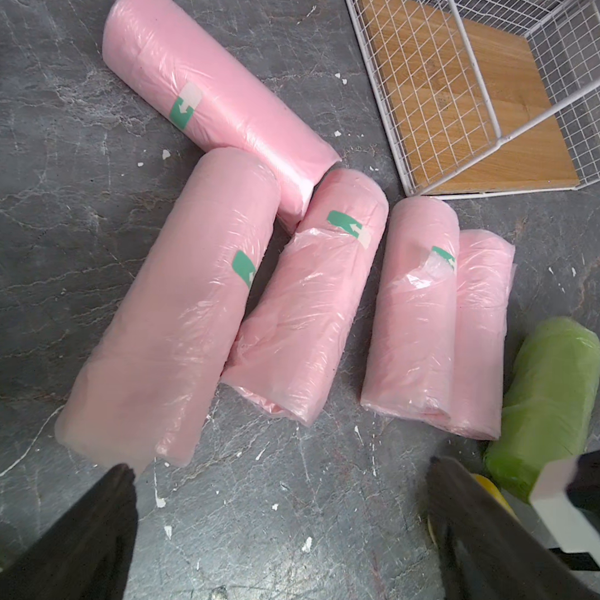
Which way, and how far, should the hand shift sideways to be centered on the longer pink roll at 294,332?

Estimate: 0.005 m to the right.

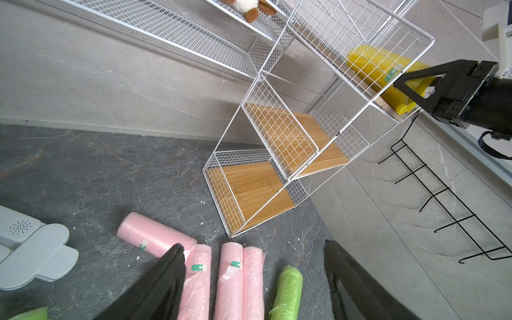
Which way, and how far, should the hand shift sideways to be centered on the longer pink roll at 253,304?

Estimate: 0.004 m to the left.

